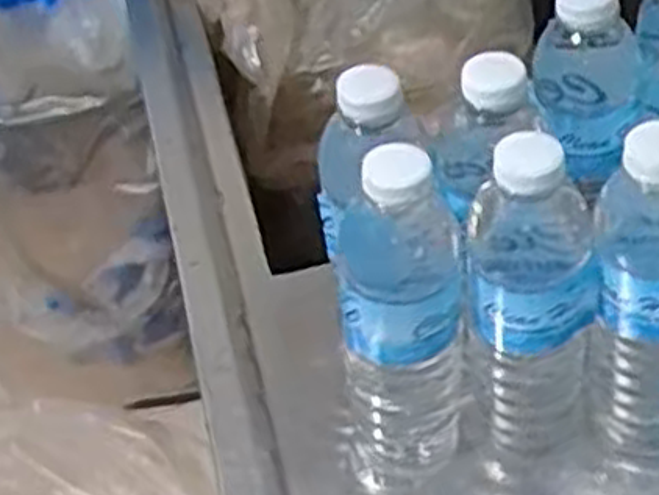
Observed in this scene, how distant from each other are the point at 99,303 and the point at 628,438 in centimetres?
96.9

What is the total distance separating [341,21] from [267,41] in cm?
6.8

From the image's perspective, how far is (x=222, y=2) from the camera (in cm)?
99.7

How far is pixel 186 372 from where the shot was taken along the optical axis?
1598mm

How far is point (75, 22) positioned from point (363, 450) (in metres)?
0.758

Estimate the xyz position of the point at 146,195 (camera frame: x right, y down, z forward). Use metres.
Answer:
(-0.227, -0.064, 1.337)

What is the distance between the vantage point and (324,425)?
0.642 meters

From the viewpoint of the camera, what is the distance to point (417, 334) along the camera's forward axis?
1.693 feet

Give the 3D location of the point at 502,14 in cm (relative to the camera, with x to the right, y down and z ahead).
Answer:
(15.8, -21.3, 97.5)

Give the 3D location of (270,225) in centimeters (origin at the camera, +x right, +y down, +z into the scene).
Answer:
(-6.1, -2.3, 112.4)

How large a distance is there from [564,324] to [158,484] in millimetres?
475

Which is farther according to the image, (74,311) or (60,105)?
(74,311)

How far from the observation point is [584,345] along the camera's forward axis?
55.9cm

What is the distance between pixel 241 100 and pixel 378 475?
1.562 ft

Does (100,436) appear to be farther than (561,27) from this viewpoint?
Yes

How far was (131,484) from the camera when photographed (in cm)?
90.8

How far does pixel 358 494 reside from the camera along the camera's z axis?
59.7 centimetres

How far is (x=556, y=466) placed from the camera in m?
0.598

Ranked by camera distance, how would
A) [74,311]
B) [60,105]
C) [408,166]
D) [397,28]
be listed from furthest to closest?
[74,311]
[60,105]
[397,28]
[408,166]

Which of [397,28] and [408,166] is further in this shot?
[397,28]

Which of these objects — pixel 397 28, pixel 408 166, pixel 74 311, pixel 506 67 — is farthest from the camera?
pixel 74 311

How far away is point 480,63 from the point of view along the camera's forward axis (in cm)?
52.1

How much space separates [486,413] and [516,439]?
0.88 inches
